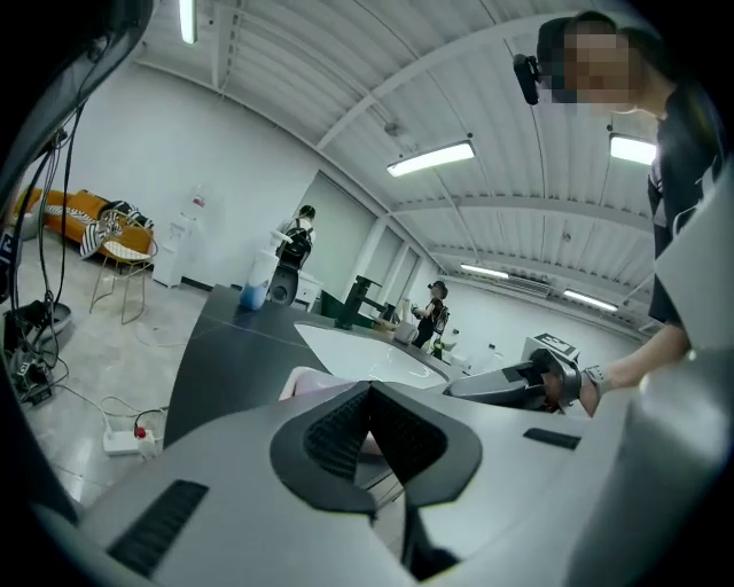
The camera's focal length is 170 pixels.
* **point (365, 153) camera range (feet):** 7.3
* **point-to-point distance point (396, 305)–point (462, 353) (feet):** 7.6
* **estimated 3D distance, point (383, 341) to point (340, 344) (feet):** 0.9
* **point (396, 305) camera depth (feet):** 15.4
* **distance camera to point (383, 341) (feet):** 2.1
